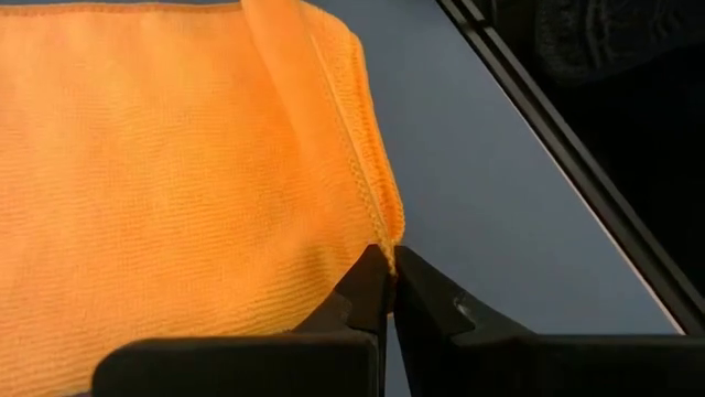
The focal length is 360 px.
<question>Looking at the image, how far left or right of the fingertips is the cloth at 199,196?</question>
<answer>72 mm left</answer>
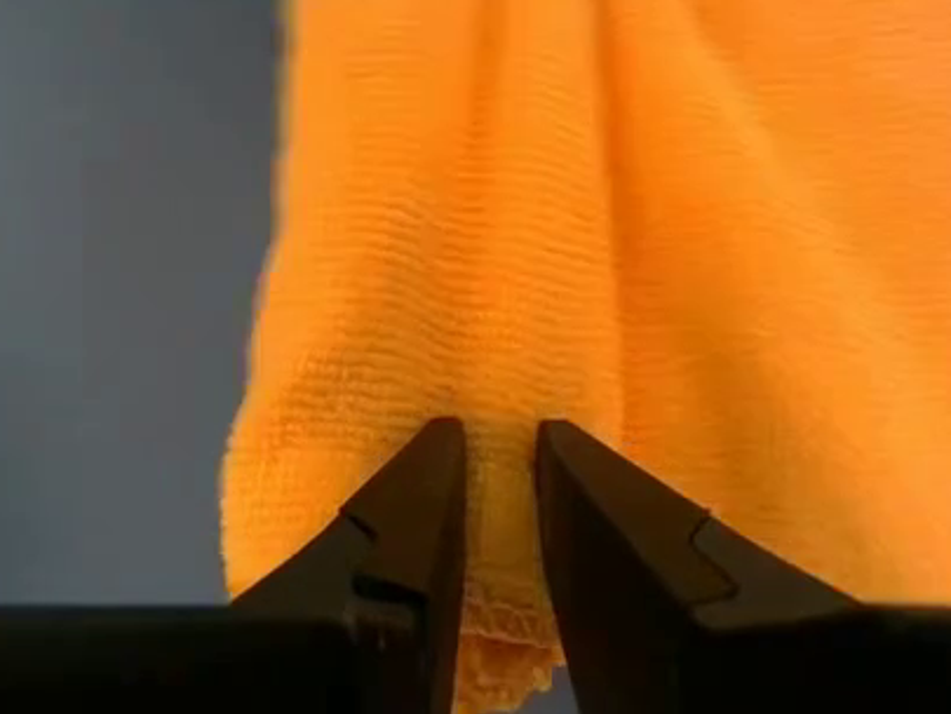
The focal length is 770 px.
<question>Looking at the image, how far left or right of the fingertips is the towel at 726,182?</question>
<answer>39 mm right</answer>
